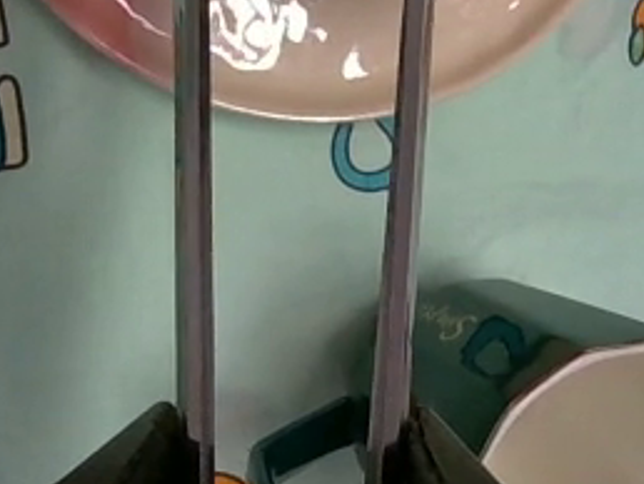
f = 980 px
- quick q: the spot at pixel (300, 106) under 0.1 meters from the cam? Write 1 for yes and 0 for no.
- 0
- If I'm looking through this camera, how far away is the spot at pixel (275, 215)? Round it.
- 0.29 meters from the camera.
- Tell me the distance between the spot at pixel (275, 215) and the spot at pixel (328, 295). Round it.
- Roughly 0.03 meters in a straight line.
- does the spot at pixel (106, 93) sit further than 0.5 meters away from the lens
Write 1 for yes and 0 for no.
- 0
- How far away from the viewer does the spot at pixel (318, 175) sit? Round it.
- I'd say 0.29 meters.
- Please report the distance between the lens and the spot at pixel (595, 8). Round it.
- 0.31 meters from the camera.
